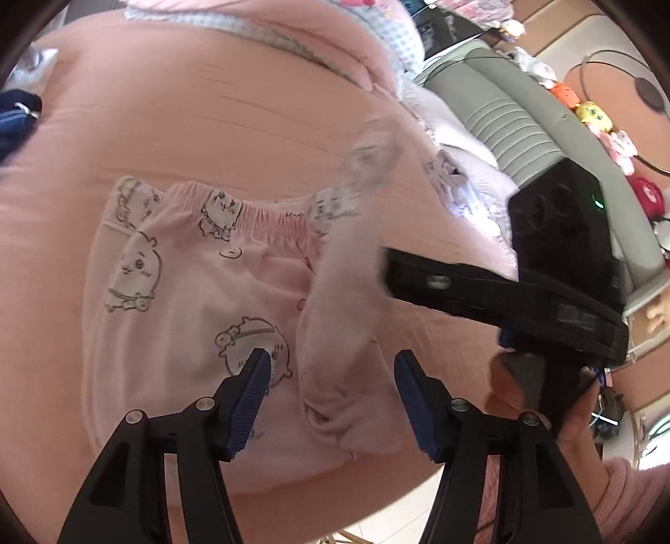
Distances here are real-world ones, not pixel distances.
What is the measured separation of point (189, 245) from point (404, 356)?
12.4 cm

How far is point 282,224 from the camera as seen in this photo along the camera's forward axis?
6.30 inches

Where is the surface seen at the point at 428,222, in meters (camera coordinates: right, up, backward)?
(0.123, 0.080, -0.309)

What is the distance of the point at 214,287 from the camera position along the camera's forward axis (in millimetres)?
125

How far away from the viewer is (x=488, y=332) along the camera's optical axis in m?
0.278

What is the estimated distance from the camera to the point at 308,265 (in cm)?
15.8

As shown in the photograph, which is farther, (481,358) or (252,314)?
(481,358)

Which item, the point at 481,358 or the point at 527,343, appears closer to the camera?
the point at 527,343

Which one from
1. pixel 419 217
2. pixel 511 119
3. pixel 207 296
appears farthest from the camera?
pixel 511 119

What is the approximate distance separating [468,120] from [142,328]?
1250 mm

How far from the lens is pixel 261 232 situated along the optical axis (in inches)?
6.03

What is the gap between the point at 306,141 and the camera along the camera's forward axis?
0.249 meters

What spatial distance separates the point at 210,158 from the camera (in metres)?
0.170

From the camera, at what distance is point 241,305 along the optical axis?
0.129 m

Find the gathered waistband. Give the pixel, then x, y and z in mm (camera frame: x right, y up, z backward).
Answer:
(256, 218), at (-48, 42, -154)

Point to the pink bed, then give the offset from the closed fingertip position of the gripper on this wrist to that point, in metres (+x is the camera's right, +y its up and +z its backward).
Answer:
(218, 126), offset (-0.106, 0.182, -0.061)

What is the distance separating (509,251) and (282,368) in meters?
0.573

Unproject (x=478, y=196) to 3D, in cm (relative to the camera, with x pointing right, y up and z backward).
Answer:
(25.8, 15.6, -38.6)

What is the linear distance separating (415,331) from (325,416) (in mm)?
112
